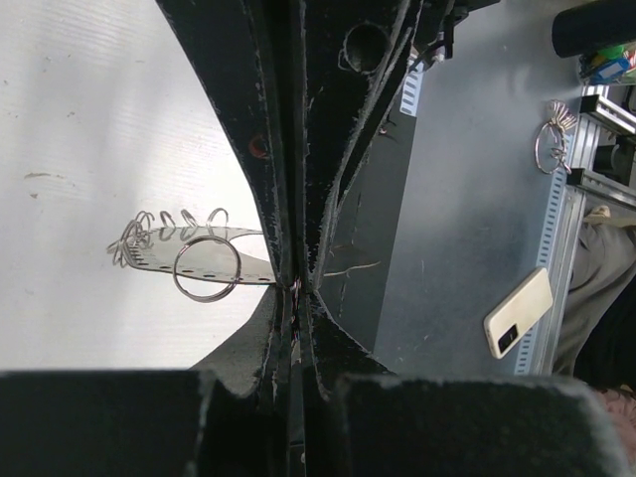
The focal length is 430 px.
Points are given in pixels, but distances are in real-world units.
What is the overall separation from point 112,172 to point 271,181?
30.6 centimetres

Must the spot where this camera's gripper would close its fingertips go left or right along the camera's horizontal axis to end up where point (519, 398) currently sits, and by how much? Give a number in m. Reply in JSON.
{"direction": "right", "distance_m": 0.022}

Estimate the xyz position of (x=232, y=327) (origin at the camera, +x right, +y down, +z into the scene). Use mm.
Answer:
(-89, 91, 438)

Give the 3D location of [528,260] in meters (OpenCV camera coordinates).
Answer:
(0.342, 0.037, 0.714)

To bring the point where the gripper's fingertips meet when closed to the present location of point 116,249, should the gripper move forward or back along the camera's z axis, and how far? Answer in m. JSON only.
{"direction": "forward", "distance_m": 0.218}

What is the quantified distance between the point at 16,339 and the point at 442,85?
1.779 feet

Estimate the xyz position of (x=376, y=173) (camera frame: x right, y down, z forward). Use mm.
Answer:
(68, -77, 518)

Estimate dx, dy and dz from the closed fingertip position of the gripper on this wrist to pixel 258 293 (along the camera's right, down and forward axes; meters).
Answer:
(-0.055, 0.038, 0.302)

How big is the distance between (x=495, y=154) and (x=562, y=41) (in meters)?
0.217

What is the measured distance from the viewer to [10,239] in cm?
32.6

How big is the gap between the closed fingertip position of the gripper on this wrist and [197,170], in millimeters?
286

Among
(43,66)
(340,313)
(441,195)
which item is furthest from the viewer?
(441,195)

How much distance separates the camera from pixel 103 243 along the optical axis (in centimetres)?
36.4

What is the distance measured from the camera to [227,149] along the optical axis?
1.358 feet

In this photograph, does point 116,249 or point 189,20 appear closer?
point 189,20

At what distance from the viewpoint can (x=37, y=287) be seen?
0.340 meters

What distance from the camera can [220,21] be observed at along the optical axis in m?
0.081

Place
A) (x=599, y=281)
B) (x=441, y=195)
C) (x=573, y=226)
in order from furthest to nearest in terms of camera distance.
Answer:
(x=599, y=281), (x=573, y=226), (x=441, y=195)

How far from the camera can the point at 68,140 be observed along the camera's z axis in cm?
34.0

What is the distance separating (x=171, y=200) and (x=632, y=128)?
0.849m

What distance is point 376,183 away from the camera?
0.520m

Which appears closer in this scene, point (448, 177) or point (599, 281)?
point (448, 177)

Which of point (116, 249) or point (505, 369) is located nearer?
point (116, 249)

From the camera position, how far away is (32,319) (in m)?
0.340

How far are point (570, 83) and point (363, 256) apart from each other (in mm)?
494

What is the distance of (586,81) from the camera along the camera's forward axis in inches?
28.88

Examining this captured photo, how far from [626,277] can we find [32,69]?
41.90 inches
